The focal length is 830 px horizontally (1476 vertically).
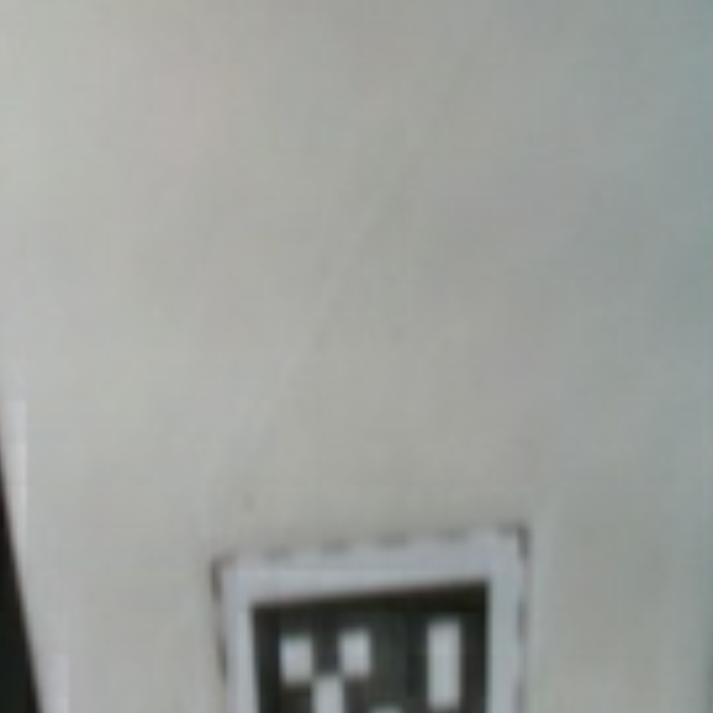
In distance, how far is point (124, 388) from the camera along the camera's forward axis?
2.39 inches

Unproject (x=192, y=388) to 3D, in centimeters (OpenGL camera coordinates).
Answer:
(-1.2, -0.1, -6.1)

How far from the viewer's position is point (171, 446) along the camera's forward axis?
62 millimetres

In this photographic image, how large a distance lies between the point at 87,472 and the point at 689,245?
0.045 m

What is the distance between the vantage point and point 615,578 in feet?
0.221

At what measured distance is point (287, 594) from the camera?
6.6 centimetres

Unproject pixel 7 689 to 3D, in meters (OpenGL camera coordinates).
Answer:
(-0.120, -0.065, -0.278)

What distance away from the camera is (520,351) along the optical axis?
2.43 inches

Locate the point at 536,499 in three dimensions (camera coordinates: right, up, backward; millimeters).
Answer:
(14, -6, -65)

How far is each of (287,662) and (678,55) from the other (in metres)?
0.038

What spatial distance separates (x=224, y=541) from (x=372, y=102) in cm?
2.3

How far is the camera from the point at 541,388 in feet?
0.205

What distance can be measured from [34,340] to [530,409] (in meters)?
0.037

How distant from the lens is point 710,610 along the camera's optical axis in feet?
0.226

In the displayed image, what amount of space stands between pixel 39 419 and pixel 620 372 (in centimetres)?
4.3

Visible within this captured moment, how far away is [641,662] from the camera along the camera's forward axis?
0.229ft

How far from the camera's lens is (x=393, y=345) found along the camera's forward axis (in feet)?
0.200
